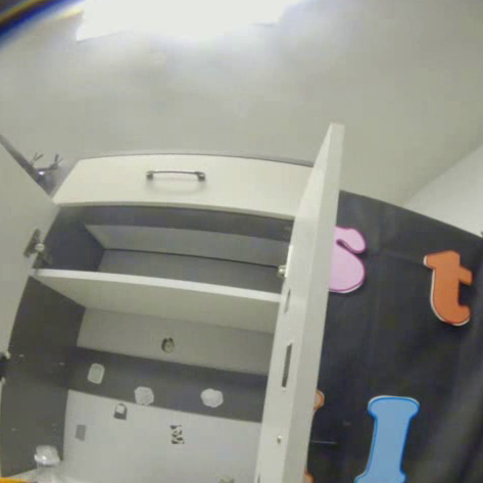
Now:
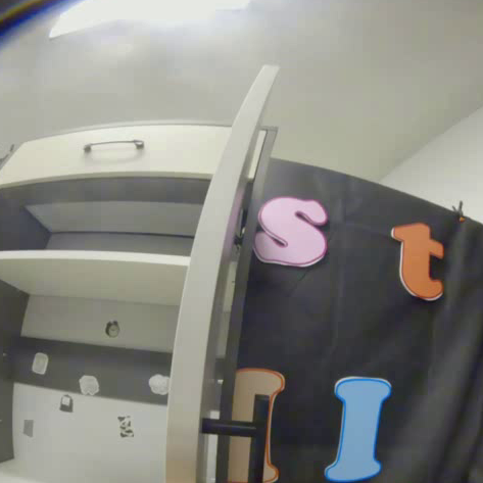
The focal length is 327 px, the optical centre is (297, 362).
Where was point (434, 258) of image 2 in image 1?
[463, 285]
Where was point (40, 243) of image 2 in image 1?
[95, 259]
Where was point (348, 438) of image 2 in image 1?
[378, 451]
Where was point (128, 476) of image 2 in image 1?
[175, 479]
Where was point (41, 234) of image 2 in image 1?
[96, 250]
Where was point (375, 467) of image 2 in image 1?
[400, 478]
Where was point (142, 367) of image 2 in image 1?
[195, 381]
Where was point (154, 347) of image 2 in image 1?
[208, 364]
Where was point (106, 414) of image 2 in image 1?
[159, 422]
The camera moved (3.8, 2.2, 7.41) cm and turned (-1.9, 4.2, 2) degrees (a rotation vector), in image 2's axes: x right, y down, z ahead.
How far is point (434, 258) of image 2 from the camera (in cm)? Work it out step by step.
Match in image 1: (463, 285)
Lens distortion: too large to triangulate
Depth by eye ~ 85.4 cm
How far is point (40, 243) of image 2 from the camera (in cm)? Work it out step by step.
Match in image 1: (95, 259)
Lens distortion: too large to triangulate
Depth by eye ~ 52.0 cm
